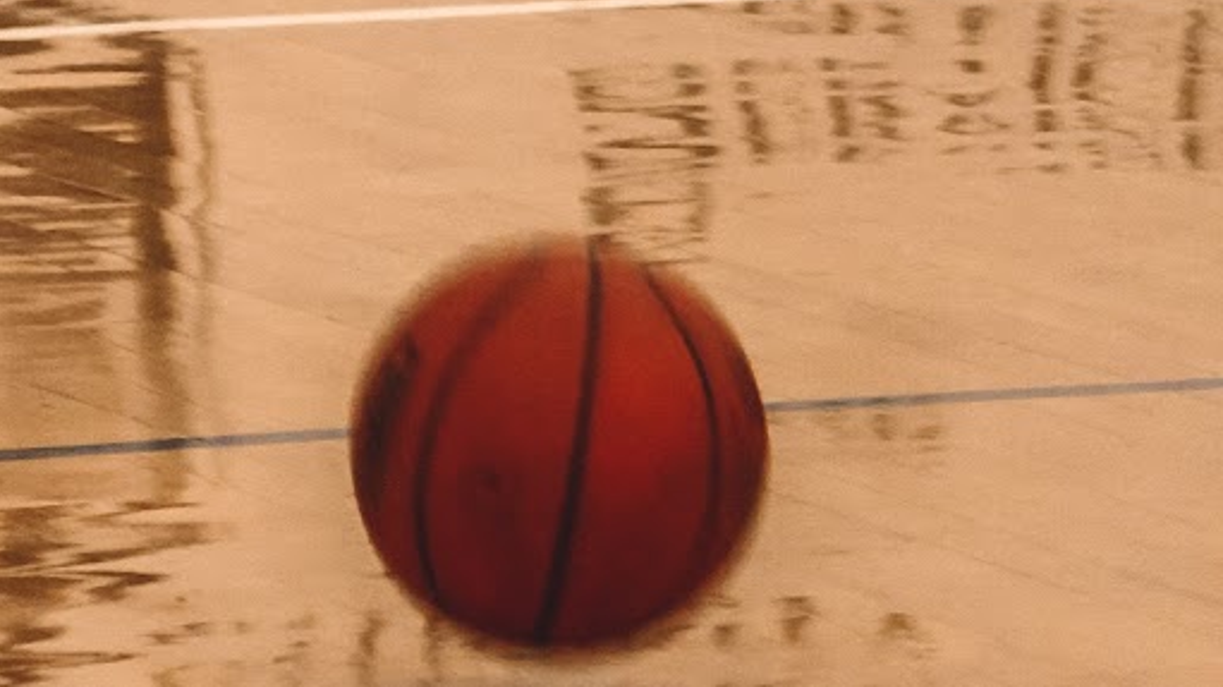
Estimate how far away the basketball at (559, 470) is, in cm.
915.6
